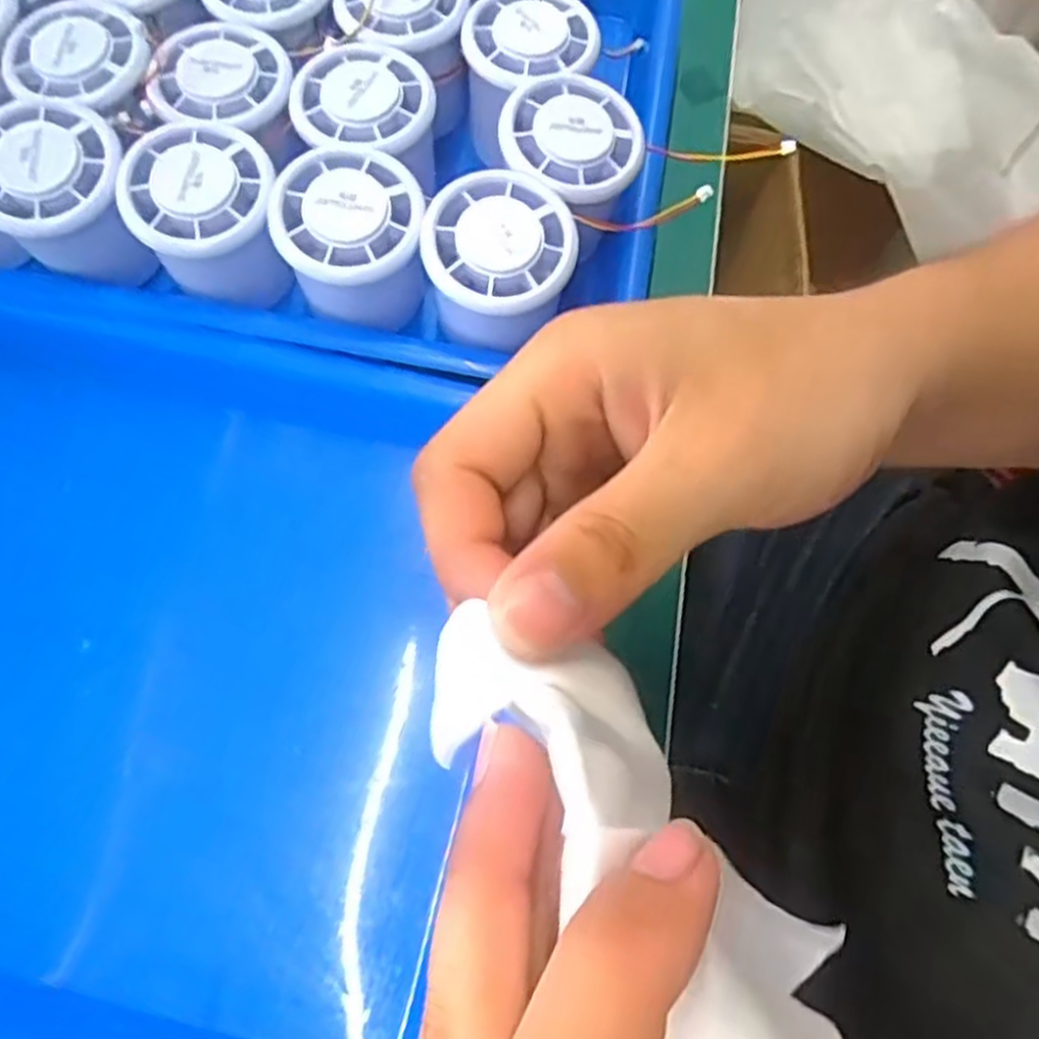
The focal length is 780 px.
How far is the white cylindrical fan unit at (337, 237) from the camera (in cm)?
30.1
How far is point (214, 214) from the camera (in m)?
0.28
